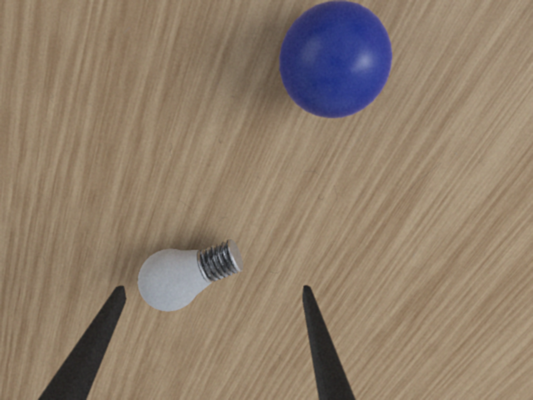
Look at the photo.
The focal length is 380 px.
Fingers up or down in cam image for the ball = up
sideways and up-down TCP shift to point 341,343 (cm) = 6.9 to the right, 9.0 down
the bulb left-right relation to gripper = left
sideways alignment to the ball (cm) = 4.2 to the right
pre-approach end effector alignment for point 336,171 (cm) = 5.5 to the right, 2.8 up
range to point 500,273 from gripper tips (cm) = 17.0
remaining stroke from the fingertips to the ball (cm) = 1.0
